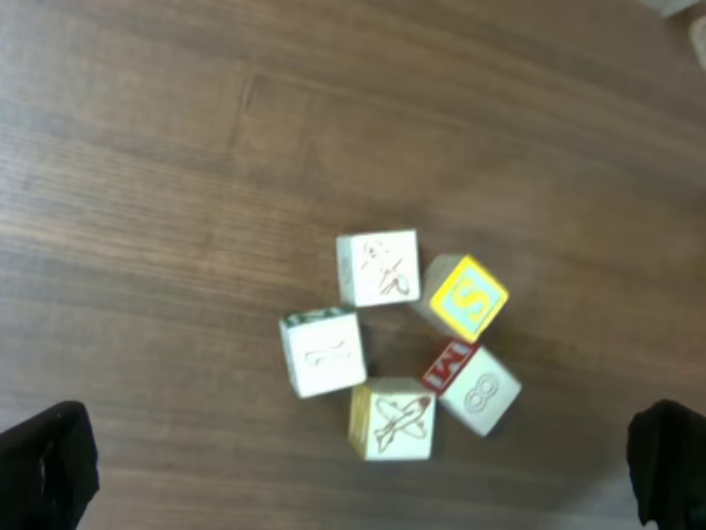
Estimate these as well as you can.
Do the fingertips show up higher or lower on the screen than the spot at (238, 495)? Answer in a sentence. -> The fingertips are higher in the 2D image.
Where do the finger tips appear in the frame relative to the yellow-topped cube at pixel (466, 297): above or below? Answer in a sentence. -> The finger tips appear below the yellow-topped cube at pixel (466, 297) in the frame.
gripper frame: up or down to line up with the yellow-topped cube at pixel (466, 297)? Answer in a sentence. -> For pointing at the yellow-topped cube at pixel (466, 297), the required vertical shift in the end effector's frame is down.
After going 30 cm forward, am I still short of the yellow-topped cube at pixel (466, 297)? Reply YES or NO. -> NO
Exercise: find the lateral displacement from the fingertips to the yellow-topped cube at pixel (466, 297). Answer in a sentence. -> To be in line with the yellow-topped cube at pixel (466, 297), the fingertips should slide 4.2 cm to the right.
